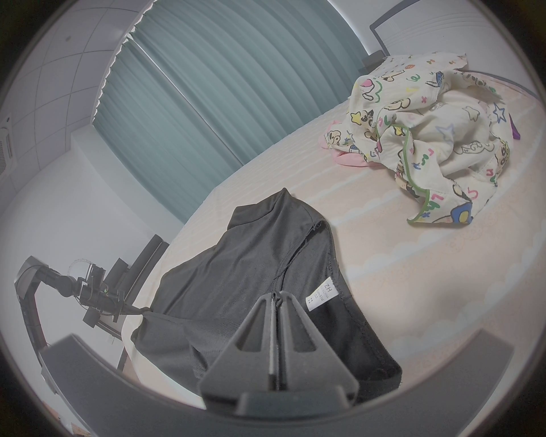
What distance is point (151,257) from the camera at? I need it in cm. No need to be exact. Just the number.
174
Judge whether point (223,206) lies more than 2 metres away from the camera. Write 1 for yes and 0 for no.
0
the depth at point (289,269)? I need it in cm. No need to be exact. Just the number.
18
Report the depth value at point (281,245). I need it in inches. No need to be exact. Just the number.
8
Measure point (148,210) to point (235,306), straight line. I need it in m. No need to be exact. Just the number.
2.67
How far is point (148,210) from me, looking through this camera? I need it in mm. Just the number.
1969
